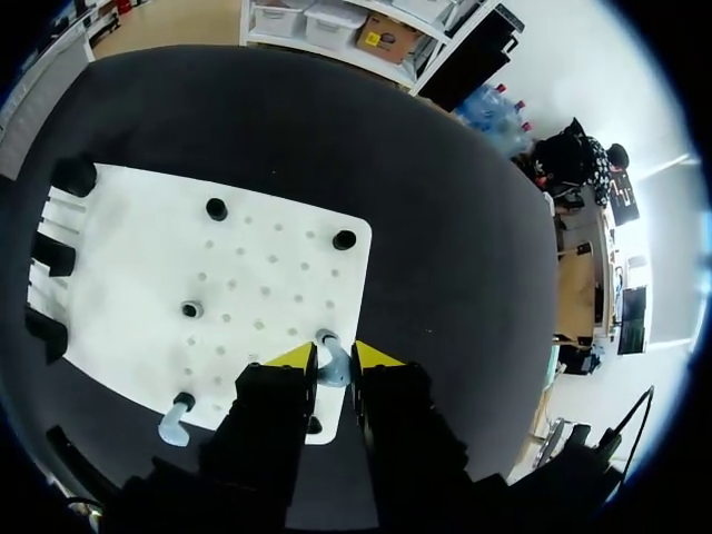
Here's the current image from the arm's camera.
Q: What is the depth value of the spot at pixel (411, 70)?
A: 113.9cm
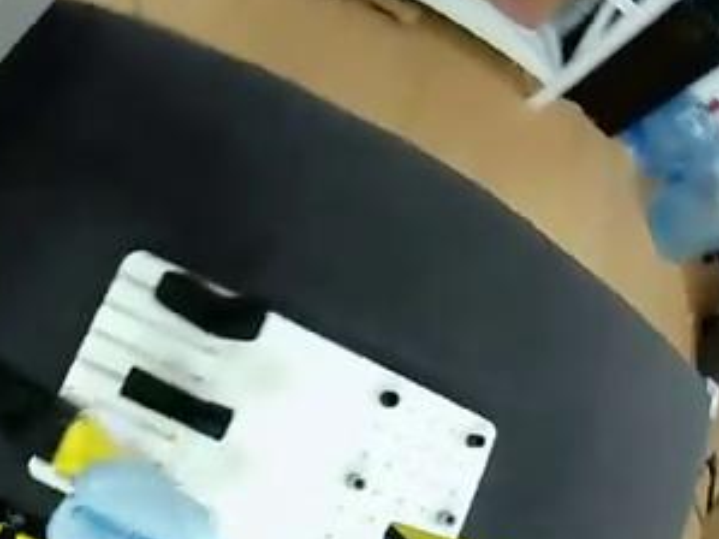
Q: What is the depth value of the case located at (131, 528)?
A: 11.9cm
